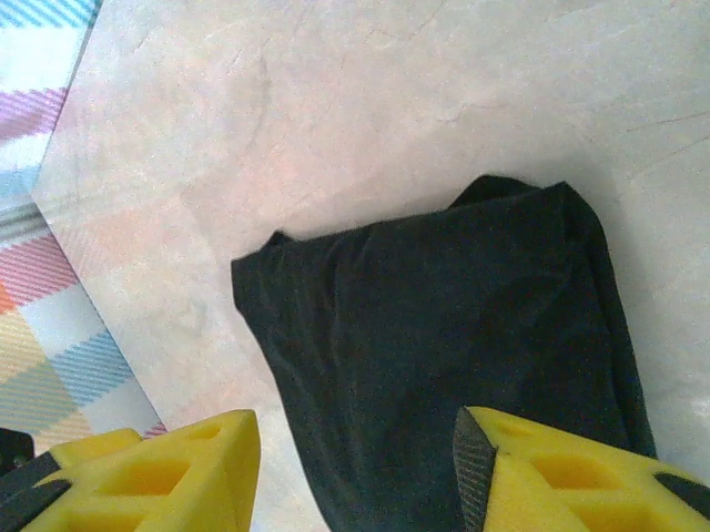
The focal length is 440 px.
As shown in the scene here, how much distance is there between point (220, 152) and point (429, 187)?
163mm

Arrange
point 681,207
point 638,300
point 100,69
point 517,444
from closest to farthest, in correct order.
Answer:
1. point 517,444
2. point 681,207
3. point 638,300
4. point 100,69

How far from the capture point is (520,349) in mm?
183

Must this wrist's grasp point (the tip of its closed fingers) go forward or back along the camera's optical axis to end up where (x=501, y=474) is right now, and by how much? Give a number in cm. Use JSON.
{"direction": "back", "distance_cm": 2.8}

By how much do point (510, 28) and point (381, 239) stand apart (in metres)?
0.102

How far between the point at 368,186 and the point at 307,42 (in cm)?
7.9

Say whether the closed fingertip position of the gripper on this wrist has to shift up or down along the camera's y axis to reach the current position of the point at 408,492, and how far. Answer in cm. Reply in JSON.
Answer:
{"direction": "down", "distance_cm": 8.5}

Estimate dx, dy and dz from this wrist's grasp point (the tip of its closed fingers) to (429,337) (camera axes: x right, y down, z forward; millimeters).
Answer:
(36, -2, 114)

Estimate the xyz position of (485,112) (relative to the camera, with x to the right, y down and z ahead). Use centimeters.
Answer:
(5.6, -6.4, 18.0)

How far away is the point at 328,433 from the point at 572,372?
6.54 inches

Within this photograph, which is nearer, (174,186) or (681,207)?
(681,207)

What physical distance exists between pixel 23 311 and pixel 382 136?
0.663m

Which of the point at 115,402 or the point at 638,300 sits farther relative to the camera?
the point at 115,402

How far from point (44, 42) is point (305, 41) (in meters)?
0.257

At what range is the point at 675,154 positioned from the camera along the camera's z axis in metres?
0.146

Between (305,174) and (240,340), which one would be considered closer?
(305,174)

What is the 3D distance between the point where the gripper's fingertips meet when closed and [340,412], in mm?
184

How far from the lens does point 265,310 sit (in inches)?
11.94

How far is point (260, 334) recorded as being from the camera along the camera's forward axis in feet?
1.064

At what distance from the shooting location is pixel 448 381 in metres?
0.207

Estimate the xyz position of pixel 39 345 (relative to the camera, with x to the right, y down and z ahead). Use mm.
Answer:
(-459, 115, 638)

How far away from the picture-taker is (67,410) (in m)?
0.639

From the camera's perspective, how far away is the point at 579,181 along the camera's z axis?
0.168 meters

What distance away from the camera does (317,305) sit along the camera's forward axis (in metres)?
0.259

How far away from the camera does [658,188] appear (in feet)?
0.501

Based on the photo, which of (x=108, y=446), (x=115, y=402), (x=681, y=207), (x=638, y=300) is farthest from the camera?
(x=115, y=402)

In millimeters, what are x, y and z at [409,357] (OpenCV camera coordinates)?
(30, 45, 216)
